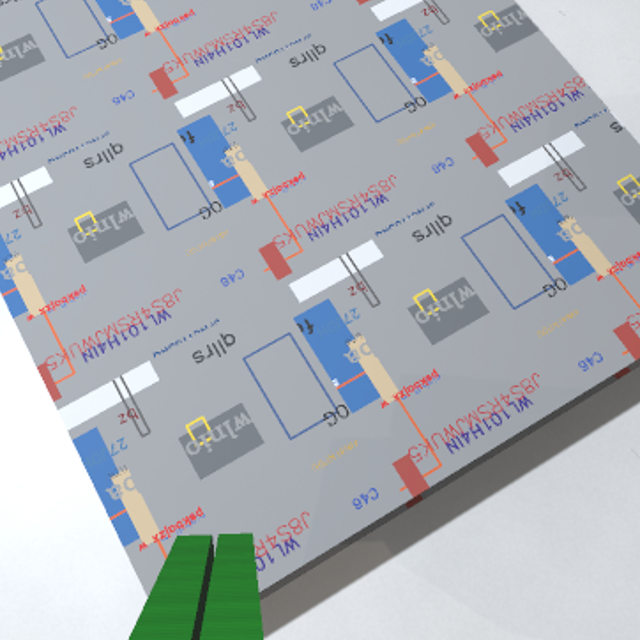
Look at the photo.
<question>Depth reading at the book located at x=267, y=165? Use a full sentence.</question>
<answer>The book located at x=267, y=165 is at a depth of 21.1 cm.</answer>
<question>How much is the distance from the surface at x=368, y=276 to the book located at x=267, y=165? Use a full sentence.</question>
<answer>Measured in 3D, the distance from the surface at x=368, y=276 to the book located at x=267, y=165 is 3.7 cm.</answer>
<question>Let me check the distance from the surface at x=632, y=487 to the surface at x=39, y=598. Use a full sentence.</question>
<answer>From the surface at x=632, y=487 to the surface at x=39, y=598 it is 12.9 cm.</answer>
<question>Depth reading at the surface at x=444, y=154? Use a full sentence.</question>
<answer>The camera is separated from the surface at x=444, y=154 by 21.2 cm.</answer>
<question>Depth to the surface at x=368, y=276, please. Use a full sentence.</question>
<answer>The surface at x=368, y=276 sits 20.0 cm from the camera.</answer>
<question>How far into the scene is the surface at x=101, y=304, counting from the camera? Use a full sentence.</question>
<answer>The depth of the surface at x=101, y=304 is 19.9 cm.</answer>
